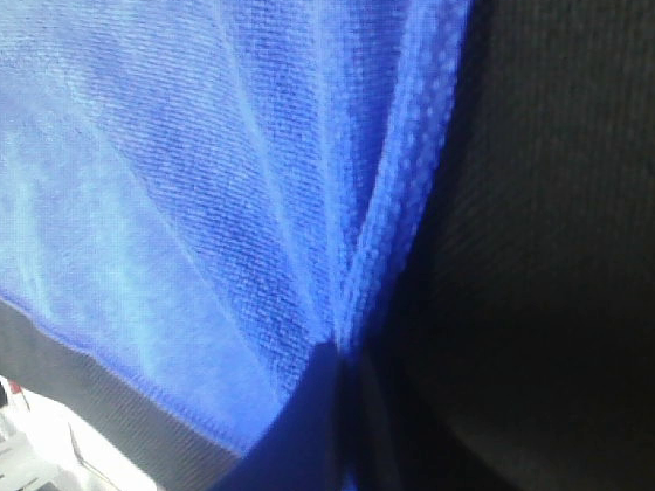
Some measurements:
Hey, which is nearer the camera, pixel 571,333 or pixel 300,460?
pixel 300,460

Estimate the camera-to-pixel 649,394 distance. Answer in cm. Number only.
9.5

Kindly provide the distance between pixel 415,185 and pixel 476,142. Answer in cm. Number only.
1.4

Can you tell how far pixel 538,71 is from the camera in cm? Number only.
8.6

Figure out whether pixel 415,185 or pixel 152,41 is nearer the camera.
pixel 415,185

